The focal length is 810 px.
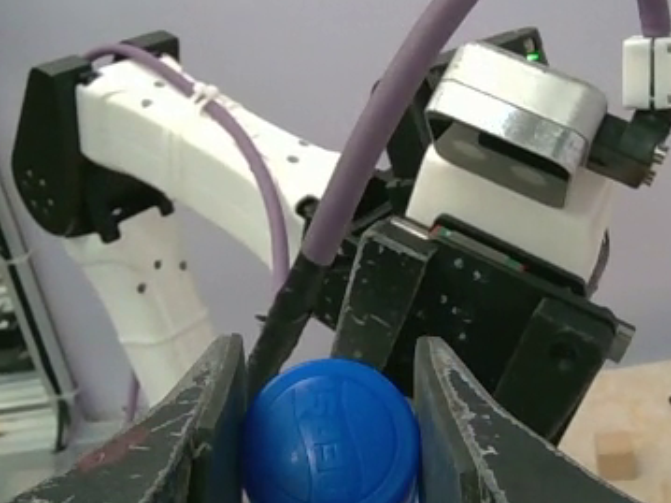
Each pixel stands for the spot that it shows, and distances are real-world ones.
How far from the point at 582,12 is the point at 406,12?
0.170m

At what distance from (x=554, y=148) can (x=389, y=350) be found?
0.256ft

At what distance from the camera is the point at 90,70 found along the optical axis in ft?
1.533

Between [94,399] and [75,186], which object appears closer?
[75,186]

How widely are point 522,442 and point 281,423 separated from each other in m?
0.043

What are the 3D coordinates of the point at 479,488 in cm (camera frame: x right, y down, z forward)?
(1.5, 2.5, 8.5)

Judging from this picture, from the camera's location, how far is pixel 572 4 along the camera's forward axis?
767mm

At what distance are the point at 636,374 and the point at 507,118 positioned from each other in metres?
0.709

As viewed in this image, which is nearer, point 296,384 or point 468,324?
point 296,384

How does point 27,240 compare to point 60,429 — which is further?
point 60,429

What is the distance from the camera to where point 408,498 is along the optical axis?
12.6cm

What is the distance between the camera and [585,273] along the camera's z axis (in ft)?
0.784

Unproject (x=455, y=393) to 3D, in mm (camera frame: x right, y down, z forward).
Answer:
(17, 20, 114)

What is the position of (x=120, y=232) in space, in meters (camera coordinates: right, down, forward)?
(-0.138, -0.012, 0.525)

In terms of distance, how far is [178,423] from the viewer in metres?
0.101

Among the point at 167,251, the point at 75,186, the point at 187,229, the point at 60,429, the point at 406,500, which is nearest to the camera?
the point at 406,500

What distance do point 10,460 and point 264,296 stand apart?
0.345 m

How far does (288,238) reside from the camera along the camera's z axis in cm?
38.5

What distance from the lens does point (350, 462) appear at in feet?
0.401

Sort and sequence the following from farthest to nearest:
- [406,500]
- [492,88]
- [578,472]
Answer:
[492,88], [406,500], [578,472]

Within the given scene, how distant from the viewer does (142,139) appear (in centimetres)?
44.7

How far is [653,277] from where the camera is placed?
87.5cm

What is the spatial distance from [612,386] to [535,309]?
652 millimetres
